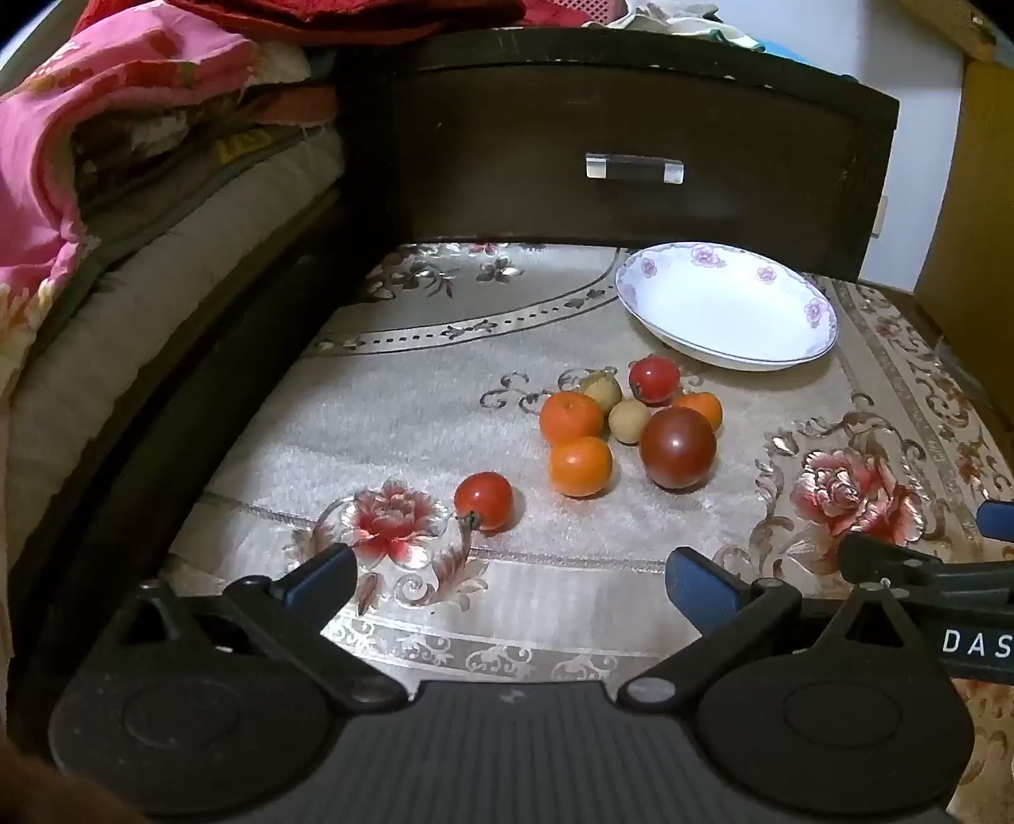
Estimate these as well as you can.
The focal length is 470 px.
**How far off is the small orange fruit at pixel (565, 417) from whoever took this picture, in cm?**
24.8

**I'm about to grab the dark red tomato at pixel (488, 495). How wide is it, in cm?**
2.8

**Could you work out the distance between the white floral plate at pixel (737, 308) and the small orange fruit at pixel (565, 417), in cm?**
20.9

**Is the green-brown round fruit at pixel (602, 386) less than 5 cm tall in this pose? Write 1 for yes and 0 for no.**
1

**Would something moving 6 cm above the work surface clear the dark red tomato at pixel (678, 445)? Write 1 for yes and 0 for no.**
1

